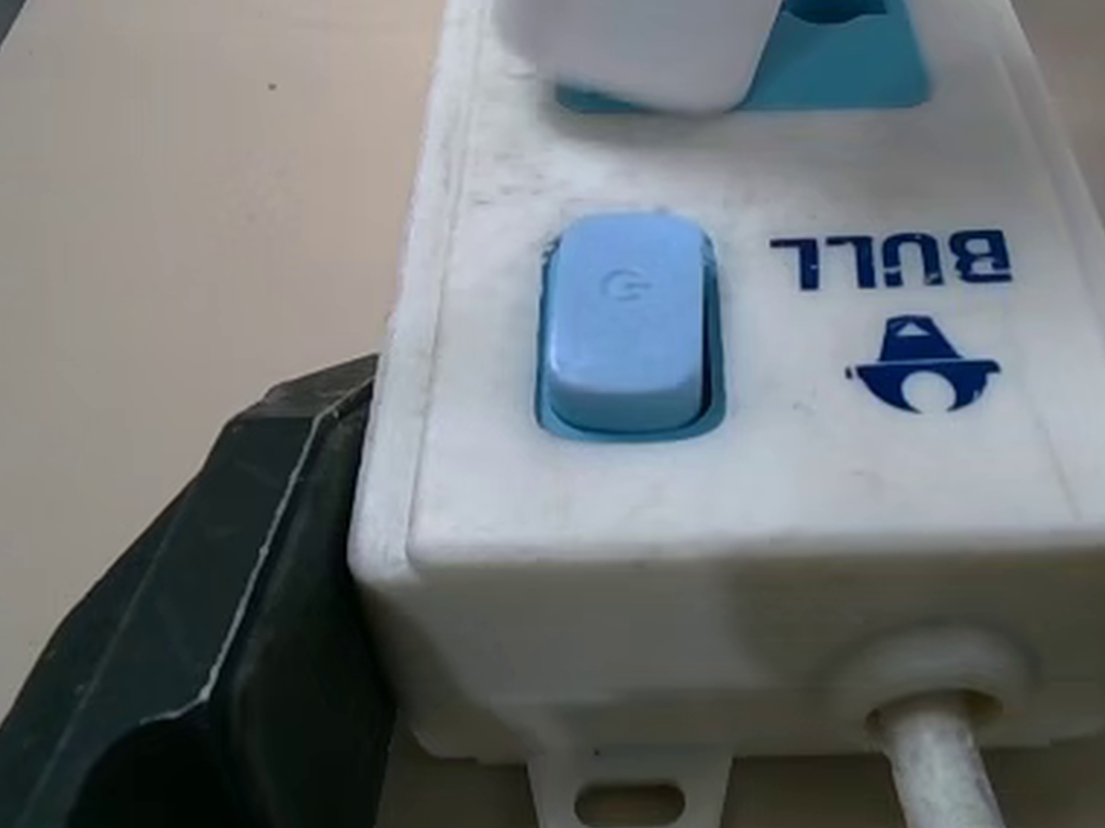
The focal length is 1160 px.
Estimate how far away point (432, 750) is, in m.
0.08
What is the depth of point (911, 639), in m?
0.07
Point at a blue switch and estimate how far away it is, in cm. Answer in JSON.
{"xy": [619, 316], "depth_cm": 7.8}
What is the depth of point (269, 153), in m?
0.15
